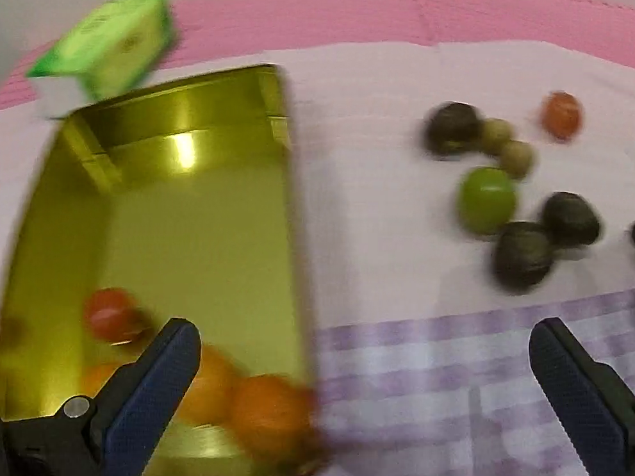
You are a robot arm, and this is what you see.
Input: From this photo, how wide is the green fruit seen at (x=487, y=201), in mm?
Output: 33 millimeters
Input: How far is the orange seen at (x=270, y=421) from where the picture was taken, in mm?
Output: 138 millimeters
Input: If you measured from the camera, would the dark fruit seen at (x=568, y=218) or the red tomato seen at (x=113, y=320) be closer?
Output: the red tomato
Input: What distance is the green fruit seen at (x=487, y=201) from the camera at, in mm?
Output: 204 millimeters
